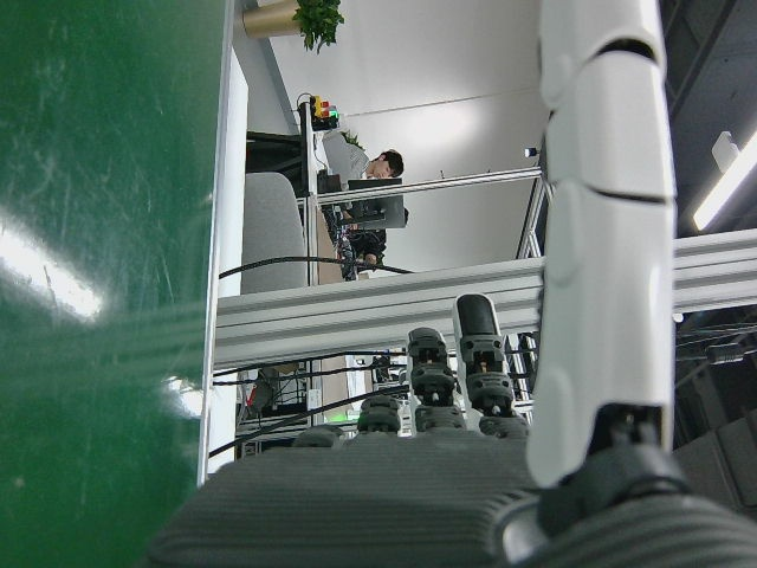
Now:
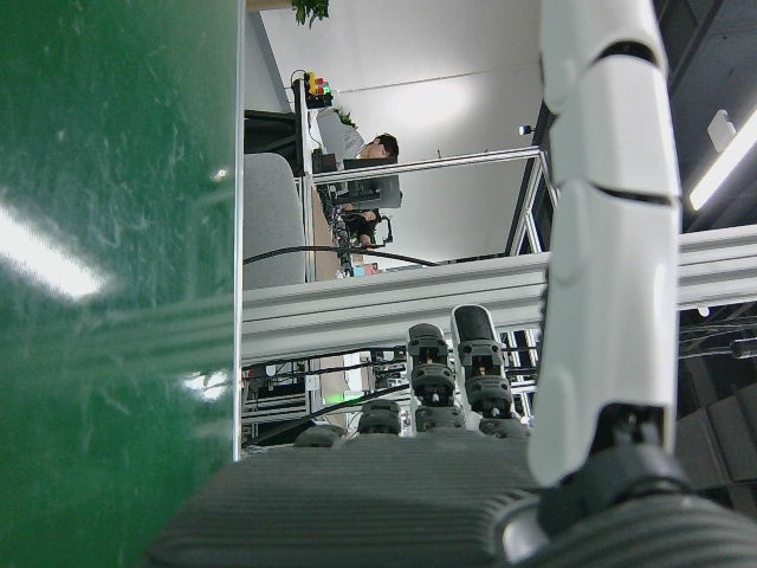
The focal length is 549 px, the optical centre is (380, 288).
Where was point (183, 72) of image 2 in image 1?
[160, 78]
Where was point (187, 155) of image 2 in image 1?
[161, 154]
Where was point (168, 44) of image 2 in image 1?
[144, 52]
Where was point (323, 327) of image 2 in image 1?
[305, 329]
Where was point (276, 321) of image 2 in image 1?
[259, 323]
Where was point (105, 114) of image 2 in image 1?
[73, 107]
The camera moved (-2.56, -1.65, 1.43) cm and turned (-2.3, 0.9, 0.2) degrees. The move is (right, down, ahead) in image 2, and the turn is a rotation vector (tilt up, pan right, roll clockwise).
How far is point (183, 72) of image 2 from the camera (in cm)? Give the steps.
Match in image 1: (160, 78)
Lens distortion: small
Corrected for the turn = (160, 78) rotated by (2.3, -0.9, -0.2) degrees = (145, 52)
Parallax in x = 145 - 183 = -38 px
Pixels from centre = 145 - 380 = -235 px
Depth = (focal length × move right - pixels from centre × move ahead) / parallax = (549 × (-2.56) - (-235) × 1.43) / (-38) = (-1405.44 - (-336.05)) / (-38) = -1069.39 / (-38) = 28.1 cm
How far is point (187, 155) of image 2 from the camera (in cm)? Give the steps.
Match in image 1: (161, 154)
Lens distortion: small
Corrected for the turn = (161, 154) rotated by (2.3, -0.9, -0.2) degrees = (148, 130)
Parallax in x = 148 - 187 = -39 px
Pixels from centre = 148 - 380 = -232 px
Depth = (focal length × move right - pixels from centre × move ahead) / parallax = (549 × (-2.56) - (-232) × 1.43) / (-39) = (-1405.44 - (-331.76)) / (-39) = -1073.68 / (-39) = 27.5 cm
